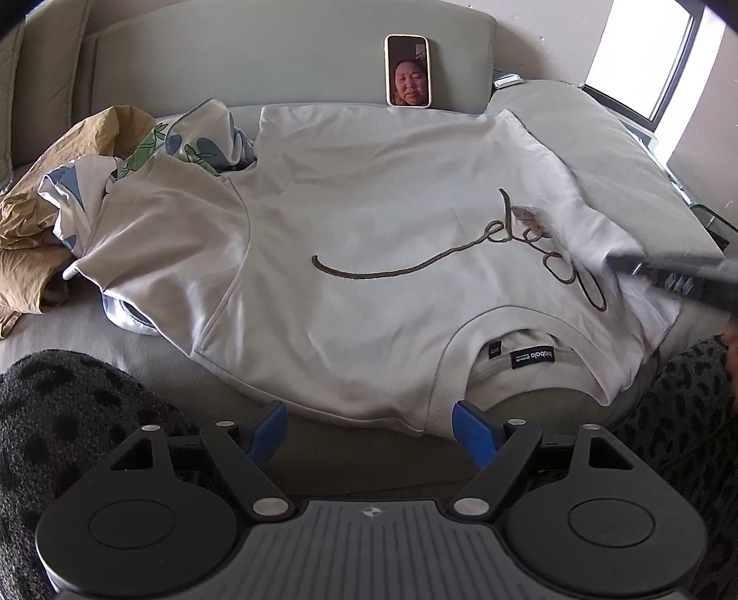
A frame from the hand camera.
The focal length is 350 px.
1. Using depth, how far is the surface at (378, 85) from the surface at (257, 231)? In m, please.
0.519 m.
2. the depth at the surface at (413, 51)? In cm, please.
51.9 cm.
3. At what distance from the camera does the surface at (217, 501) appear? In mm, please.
58 mm.
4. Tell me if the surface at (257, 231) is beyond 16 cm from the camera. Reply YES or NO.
YES.
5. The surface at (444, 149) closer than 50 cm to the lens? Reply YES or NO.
YES.
